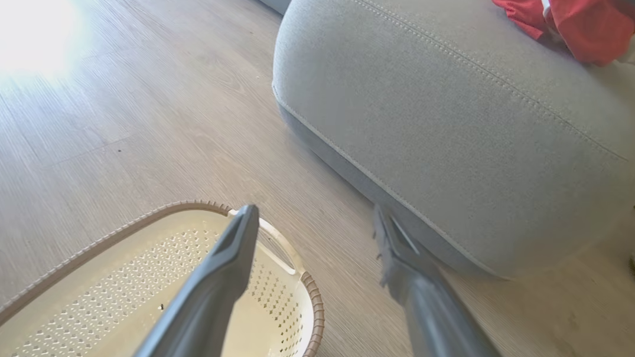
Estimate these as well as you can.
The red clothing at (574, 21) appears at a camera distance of 307 mm.
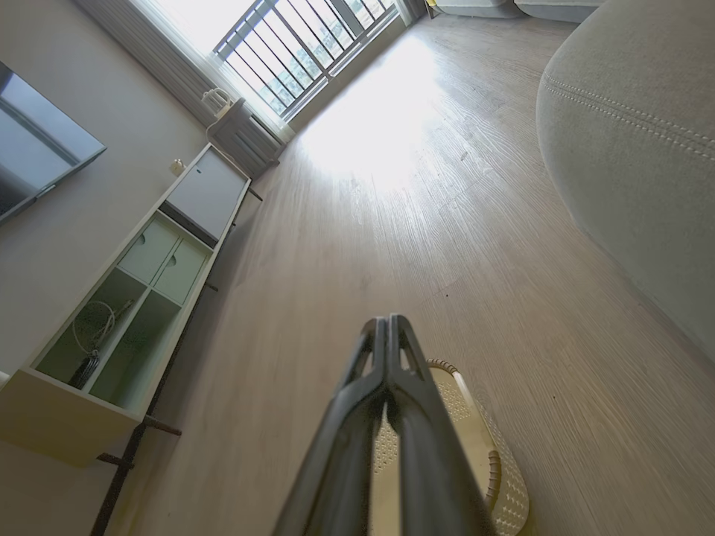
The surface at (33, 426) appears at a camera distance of 1132 mm.
